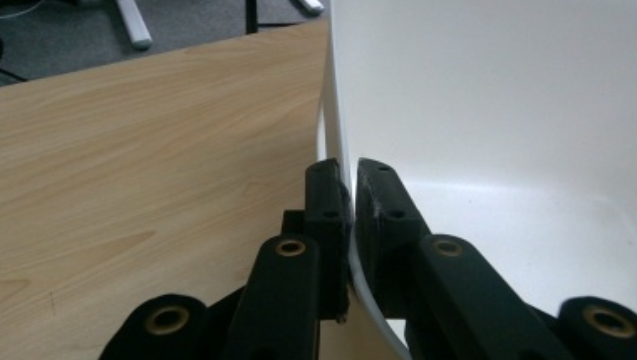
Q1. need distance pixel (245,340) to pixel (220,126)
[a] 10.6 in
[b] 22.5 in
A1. [a] 10.6 in

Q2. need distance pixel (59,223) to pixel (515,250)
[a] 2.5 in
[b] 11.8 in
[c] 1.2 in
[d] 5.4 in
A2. [b] 11.8 in

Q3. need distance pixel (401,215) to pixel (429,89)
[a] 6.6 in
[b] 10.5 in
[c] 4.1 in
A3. [a] 6.6 in

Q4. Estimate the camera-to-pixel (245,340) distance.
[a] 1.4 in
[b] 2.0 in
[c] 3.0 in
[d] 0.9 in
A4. [b] 2.0 in

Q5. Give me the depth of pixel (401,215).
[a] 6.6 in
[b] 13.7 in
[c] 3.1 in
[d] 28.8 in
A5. [c] 3.1 in

